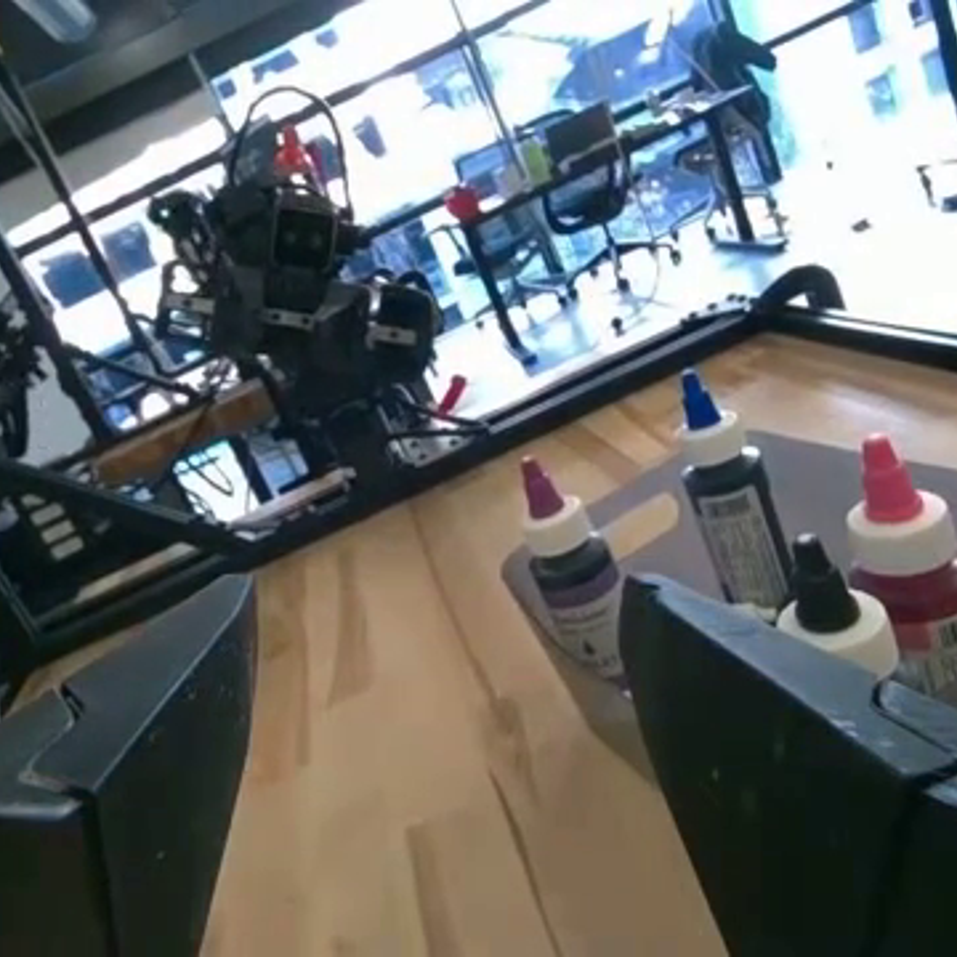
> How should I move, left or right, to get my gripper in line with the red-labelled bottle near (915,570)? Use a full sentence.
Compared with the jaws, the red-labelled bottle near (915,570) is off to the right.
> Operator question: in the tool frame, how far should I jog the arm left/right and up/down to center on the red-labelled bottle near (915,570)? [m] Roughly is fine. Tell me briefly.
You'd move 0.15 m to the right and 0.06 m down.
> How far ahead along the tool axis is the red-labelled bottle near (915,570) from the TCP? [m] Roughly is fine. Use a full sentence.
Along the gripper's pointing direction, the red-labelled bottle near (915,570) lies ahead of the fingertips by 0.13 m.
